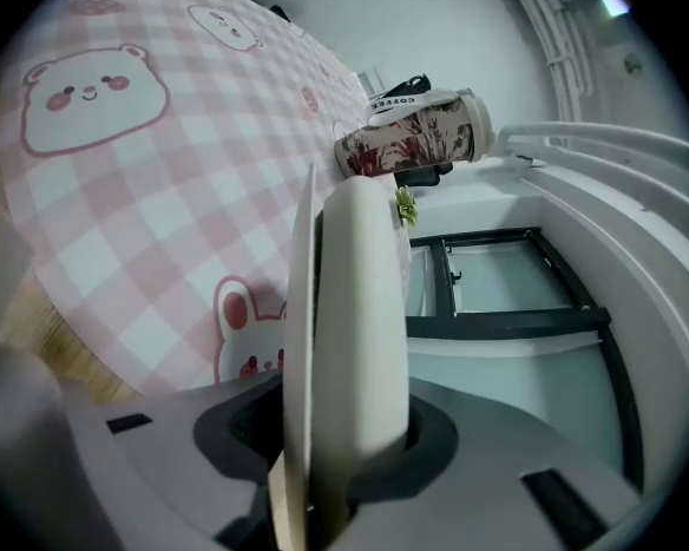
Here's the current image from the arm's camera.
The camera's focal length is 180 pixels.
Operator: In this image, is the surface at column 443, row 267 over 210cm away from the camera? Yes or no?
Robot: no
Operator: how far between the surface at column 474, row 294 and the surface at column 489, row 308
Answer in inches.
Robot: 5.2in
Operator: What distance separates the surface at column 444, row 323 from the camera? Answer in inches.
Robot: 30.5in
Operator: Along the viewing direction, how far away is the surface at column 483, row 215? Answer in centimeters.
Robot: 121.8cm
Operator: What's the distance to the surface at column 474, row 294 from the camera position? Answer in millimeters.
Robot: 912mm
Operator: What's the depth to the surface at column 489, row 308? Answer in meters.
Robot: 0.797m
